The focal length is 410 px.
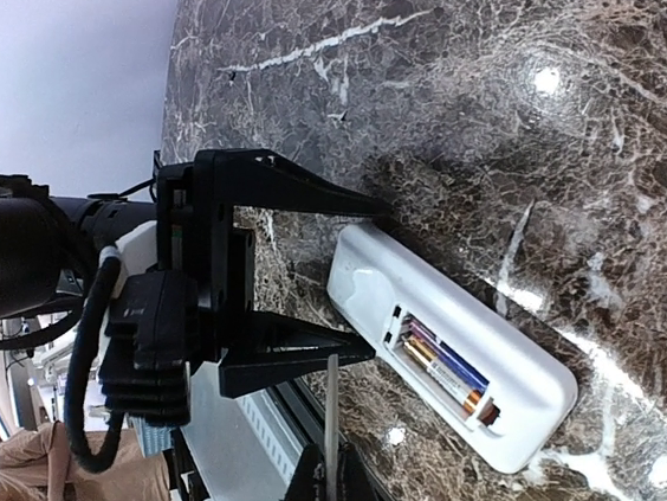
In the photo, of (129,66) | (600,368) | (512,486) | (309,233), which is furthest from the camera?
(129,66)

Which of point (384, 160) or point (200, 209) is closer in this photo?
point (200, 209)

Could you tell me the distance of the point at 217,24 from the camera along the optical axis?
0.37 meters

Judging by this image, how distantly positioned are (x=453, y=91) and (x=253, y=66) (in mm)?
208

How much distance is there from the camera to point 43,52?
472 mm

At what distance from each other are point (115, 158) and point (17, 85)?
0.22m

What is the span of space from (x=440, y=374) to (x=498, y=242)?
0.183 ft

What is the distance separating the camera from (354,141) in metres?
0.21

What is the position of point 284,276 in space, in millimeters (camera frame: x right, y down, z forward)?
(-35, 19, 288)

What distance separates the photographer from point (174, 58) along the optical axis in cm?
53.3

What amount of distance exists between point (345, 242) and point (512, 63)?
110 millimetres

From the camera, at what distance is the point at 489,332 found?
0.13 meters

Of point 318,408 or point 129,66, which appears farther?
point 129,66

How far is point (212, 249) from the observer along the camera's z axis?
164 millimetres

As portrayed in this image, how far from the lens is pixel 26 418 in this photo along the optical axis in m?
0.72

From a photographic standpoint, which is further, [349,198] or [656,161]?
[349,198]

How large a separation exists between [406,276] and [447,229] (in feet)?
0.09

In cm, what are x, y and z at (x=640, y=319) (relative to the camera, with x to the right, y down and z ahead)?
(9.6, 2.1, 10.0)

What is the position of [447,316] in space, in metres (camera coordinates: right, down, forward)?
(0.042, 0.024, 0.145)

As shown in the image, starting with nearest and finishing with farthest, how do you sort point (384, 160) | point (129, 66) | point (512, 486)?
point (512, 486), point (384, 160), point (129, 66)

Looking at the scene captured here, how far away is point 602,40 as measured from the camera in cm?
9.8

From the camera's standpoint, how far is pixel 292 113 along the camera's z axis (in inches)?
10.16

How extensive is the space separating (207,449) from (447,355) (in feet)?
1.80
